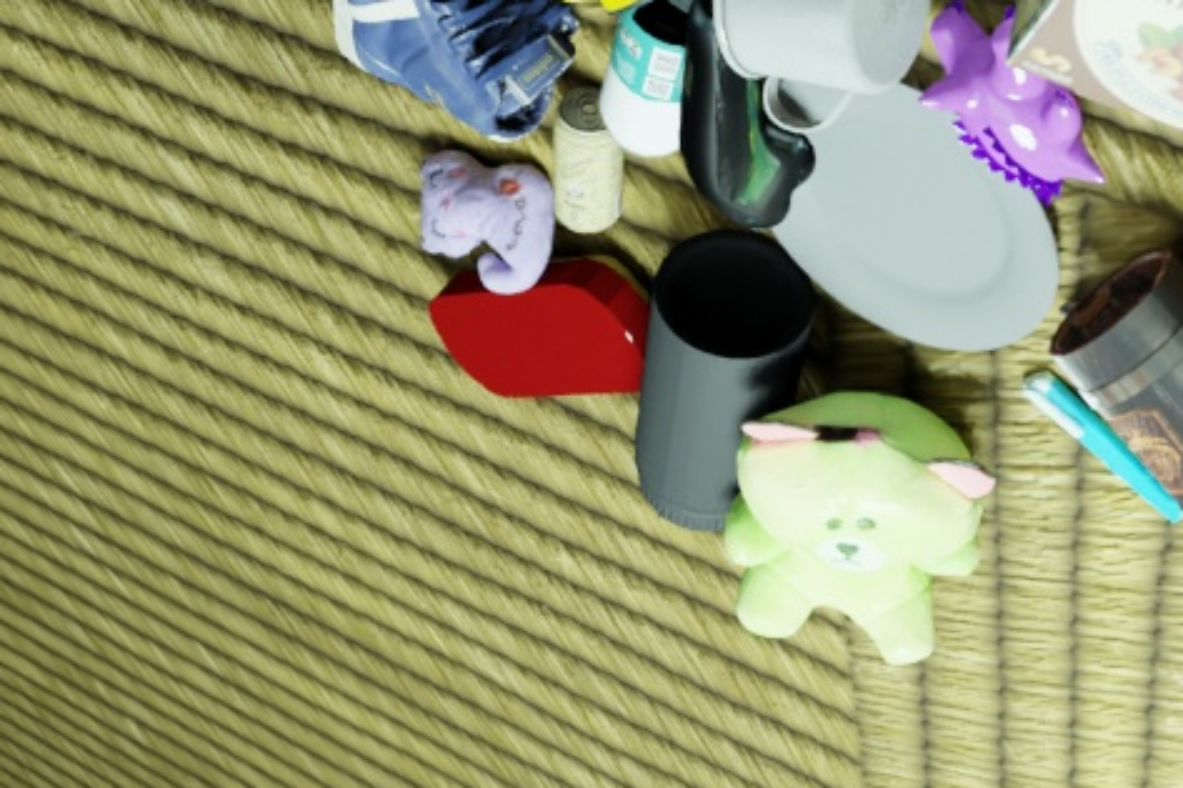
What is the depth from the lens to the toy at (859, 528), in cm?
125.5
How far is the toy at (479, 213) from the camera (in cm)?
133.1
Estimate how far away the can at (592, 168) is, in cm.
124.9
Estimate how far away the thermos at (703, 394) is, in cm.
128.1
